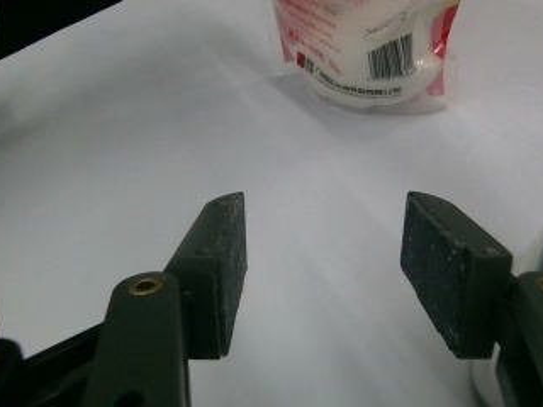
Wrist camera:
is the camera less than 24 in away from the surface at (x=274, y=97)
Yes

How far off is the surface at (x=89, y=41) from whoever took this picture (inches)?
14.3

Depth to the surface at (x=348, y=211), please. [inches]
7.7

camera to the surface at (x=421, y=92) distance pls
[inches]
8.7

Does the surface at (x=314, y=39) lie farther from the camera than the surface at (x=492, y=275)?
Yes

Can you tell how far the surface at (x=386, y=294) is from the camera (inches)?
6.6

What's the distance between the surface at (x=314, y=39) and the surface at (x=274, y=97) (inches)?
2.5

